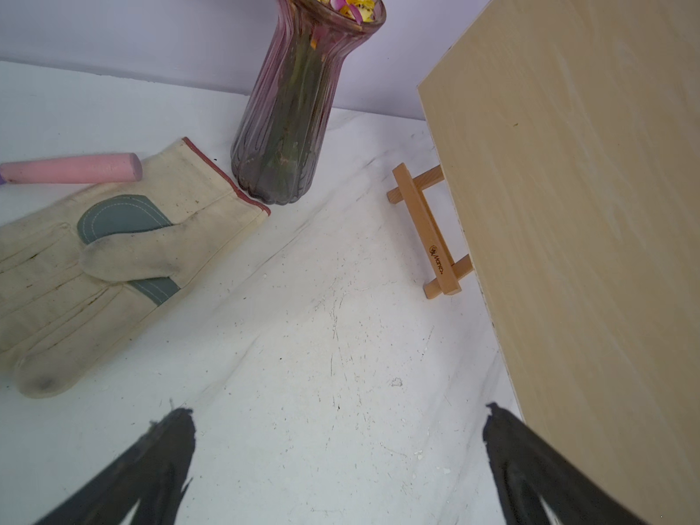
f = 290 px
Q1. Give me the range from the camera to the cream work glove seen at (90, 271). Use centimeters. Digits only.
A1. 24.1

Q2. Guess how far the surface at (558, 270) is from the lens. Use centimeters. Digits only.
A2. 24.9

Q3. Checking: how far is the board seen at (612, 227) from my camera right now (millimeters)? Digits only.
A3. 220

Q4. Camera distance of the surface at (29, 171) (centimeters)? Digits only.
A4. 25.3

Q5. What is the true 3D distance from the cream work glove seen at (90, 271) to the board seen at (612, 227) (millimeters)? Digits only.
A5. 411

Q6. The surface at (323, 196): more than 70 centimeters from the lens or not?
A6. no

